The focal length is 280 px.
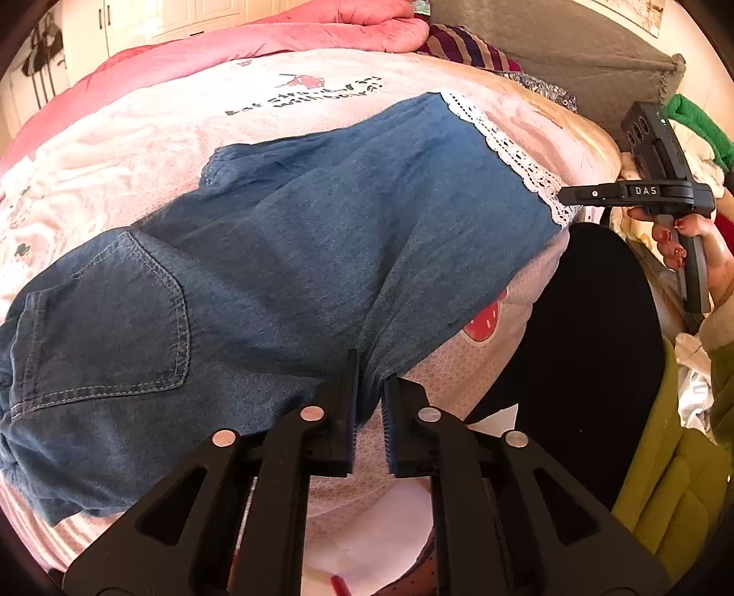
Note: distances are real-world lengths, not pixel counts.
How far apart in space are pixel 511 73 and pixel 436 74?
0.70m

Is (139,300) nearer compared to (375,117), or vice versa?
(139,300)

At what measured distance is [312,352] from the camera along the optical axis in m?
0.12

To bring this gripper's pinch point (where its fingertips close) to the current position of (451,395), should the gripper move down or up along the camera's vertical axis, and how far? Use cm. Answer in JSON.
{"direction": "down", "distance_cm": 2.7}

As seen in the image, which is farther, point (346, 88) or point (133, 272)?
point (346, 88)

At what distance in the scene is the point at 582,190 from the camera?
196 mm

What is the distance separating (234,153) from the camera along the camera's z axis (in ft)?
0.57

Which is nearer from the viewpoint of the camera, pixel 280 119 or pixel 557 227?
pixel 557 227

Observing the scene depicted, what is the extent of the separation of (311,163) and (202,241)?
3.81 inches

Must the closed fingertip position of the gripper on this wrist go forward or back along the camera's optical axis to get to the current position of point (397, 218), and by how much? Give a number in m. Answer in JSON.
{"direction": "forward", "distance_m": 0.039}

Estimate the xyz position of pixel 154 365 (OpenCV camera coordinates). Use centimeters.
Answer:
(-10.1, 3.5, 10.3)

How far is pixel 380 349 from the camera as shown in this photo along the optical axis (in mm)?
127

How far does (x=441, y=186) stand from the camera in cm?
19.3

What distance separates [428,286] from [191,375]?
5.07 inches

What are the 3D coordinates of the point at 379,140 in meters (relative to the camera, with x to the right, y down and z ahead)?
(0.010, -0.122, 0.204)

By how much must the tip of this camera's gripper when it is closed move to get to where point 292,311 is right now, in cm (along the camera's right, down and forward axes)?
(-3.5, -2.5, 0.2)

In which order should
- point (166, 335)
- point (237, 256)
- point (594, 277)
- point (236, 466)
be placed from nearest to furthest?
point (236, 466) < point (166, 335) < point (237, 256) < point (594, 277)

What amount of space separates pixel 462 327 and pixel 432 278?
0.105 feet

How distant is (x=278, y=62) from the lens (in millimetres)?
444

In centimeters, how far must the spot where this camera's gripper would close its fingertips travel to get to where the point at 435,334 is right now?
3.9

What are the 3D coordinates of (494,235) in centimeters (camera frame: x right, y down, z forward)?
(9.1, -4.0, 18.3)

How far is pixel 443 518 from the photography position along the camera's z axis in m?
0.04

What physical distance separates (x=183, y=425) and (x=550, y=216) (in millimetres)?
297

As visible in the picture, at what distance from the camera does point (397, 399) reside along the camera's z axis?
3.48 inches

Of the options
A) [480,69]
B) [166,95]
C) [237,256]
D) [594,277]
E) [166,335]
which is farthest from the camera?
[480,69]

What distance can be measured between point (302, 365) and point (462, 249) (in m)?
0.12

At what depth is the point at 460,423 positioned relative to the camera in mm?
72
